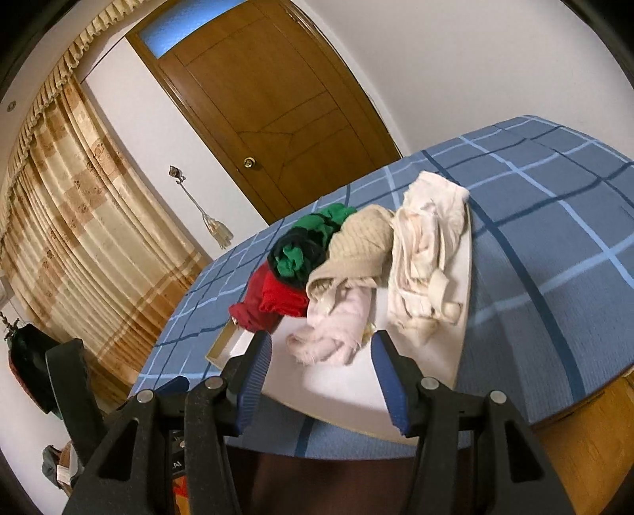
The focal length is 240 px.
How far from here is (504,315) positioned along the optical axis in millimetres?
150

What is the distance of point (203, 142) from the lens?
1.111 metres

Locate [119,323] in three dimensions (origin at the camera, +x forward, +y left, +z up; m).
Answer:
(1.409, 1.582, -0.402)

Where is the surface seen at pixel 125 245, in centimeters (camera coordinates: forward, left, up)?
(118.2, 124.8, 17.8)

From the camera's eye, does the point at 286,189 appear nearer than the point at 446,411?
No

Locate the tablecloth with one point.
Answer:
[555,237]

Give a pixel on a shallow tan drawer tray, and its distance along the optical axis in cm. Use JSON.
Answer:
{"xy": [221, 344], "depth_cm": 32.8}

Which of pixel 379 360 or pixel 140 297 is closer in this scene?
pixel 379 360

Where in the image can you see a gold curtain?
[79,198]

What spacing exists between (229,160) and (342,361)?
1334 mm

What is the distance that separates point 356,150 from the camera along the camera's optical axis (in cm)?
128.1

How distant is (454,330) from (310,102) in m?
1.369

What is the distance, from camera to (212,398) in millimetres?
68

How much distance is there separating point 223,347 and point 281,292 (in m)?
0.143

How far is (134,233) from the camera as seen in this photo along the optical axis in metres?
1.163

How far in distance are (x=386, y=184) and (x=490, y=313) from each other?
0.374 meters

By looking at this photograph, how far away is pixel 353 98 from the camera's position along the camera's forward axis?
43.95 inches

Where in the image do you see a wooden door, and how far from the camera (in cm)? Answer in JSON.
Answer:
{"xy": [277, 119], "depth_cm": 112.6}

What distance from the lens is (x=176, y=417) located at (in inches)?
2.46

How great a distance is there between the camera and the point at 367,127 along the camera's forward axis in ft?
3.999

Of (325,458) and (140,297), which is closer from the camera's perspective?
(325,458)
